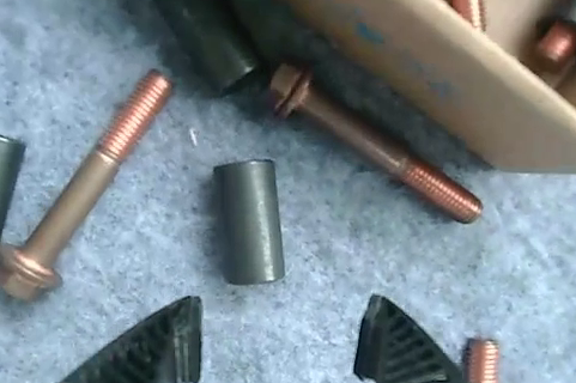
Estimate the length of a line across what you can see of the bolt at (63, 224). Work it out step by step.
Real span ~ 6.6 cm
Edges: (6, 291), (161, 110)
Apparent span = sqrt((161 - 6)**2 + (291 - 110)**2) = 238 px
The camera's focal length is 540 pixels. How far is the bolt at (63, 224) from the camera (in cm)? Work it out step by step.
Depth = focal length * real span / apparent span = 540 * 6.6 / 238 = 15.0 cm
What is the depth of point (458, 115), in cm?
14.7
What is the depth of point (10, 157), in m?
0.15
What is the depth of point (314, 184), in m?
0.17
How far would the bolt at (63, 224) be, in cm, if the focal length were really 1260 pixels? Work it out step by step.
Depth = focal length * real span / apparent span = 1260 * 6.6 / 238 = 34.9 cm
